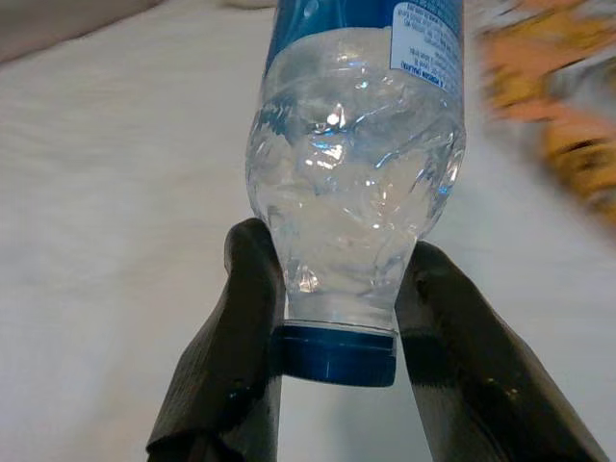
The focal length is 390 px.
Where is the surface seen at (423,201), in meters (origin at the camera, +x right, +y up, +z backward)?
(0.028, 0.006, -0.094)

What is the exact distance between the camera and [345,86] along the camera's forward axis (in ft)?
0.321

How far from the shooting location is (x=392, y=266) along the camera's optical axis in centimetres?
8.6

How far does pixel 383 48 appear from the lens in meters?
0.099

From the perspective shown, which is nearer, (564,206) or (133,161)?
(564,206)

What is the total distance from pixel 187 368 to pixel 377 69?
8.0cm

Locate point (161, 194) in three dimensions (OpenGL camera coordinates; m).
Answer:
(-0.125, 0.027, -0.331)

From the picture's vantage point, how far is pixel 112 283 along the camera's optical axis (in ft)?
0.851

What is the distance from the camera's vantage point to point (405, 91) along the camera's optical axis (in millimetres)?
97

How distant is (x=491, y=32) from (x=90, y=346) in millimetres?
567

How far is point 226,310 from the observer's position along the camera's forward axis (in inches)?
2.64

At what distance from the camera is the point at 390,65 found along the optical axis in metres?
0.098

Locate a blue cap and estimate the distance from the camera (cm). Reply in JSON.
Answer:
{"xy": [333, 353], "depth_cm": 7.6}

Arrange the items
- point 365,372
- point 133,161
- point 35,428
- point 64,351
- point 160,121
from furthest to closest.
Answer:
point 160,121 → point 133,161 → point 64,351 → point 35,428 → point 365,372

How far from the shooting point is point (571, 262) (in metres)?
0.230

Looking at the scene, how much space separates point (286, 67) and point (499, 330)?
3.26 inches

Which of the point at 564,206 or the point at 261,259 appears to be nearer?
the point at 261,259

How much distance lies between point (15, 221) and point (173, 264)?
0.158 m
